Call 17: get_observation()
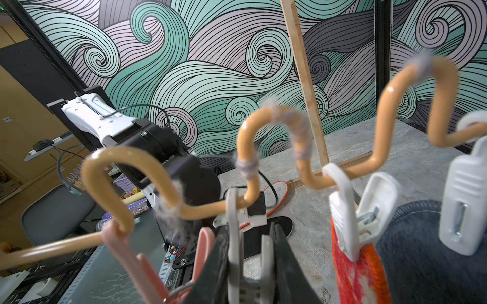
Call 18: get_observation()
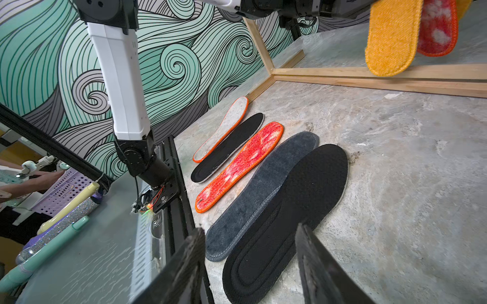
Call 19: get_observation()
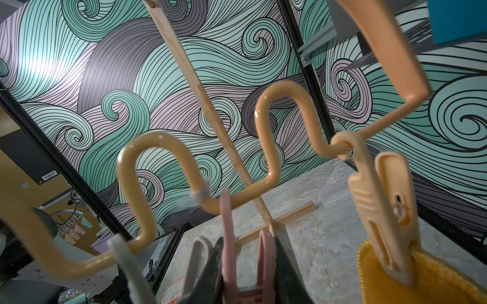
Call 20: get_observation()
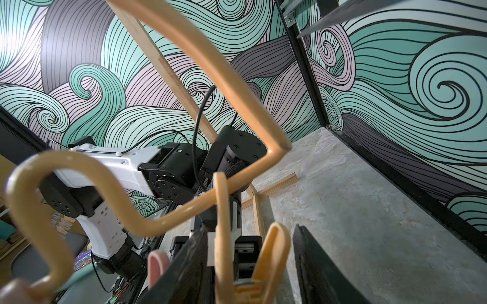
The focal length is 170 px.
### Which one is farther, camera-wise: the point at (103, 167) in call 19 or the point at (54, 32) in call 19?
The point at (103, 167) in call 19

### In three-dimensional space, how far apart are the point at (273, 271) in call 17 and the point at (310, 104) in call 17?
About 382 mm

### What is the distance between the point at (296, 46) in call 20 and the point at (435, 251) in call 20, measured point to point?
About 580 mm

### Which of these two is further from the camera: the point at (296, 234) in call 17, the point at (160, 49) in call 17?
The point at (160, 49) in call 17

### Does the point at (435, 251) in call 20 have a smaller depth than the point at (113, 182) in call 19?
Yes

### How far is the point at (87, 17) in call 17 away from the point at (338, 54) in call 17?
About 845 mm

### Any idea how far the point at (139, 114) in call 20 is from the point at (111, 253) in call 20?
About 448 mm

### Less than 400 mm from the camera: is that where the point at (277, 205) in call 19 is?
No

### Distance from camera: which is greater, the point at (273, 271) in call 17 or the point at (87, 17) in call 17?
The point at (87, 17) in call 17

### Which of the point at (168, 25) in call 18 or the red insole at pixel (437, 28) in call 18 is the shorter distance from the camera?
The red insole at pixel (437, 28) in call 18

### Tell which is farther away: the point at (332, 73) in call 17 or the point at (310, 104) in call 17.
The point at (332, 73) in call 17

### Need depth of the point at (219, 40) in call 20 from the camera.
About 579 mm

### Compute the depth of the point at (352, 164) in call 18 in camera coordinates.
About 245 mm

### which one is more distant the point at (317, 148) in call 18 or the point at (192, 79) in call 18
The point at (192, 79) in call 18

